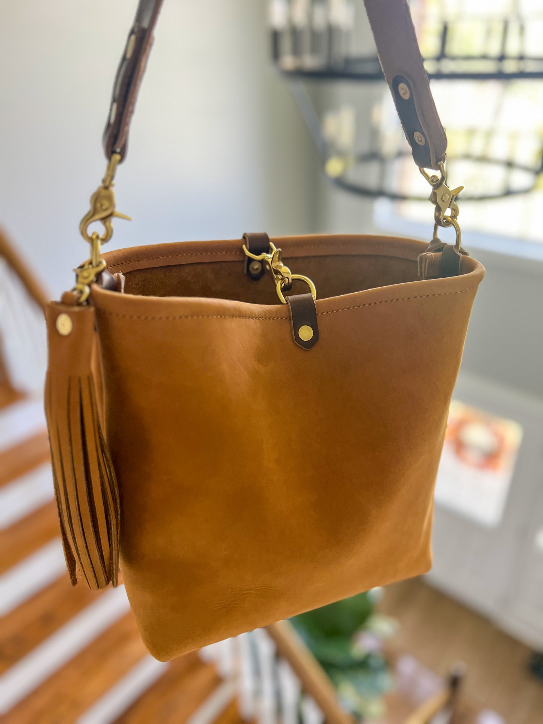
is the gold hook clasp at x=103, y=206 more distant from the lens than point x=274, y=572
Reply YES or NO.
NO

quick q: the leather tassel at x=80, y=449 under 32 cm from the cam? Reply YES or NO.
NO

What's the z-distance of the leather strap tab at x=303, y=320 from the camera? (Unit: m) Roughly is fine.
0.49 m

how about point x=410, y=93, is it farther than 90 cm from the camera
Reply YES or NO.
NO

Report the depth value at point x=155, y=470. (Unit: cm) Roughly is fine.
49 cm

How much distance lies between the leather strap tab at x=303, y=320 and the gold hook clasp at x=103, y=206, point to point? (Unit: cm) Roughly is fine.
16 cm

